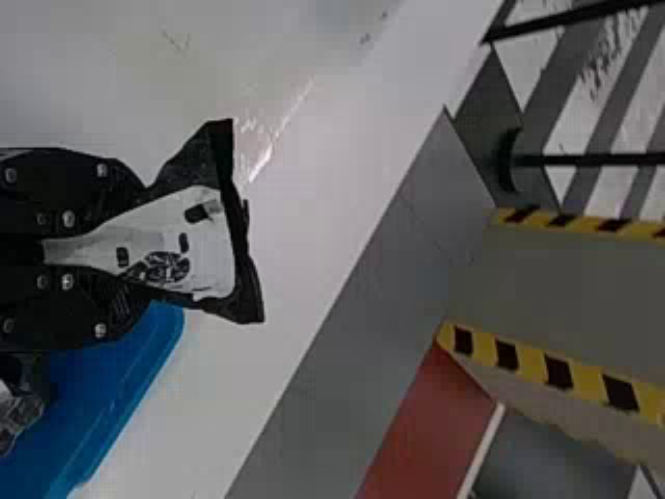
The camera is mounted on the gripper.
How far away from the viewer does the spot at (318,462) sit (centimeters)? 163.2
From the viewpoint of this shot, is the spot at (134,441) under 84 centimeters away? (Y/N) Y
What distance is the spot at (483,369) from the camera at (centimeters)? 200.2
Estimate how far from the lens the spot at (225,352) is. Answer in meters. 0.387
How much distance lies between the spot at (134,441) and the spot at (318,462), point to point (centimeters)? 143.7
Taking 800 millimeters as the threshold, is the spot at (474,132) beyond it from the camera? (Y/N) Y
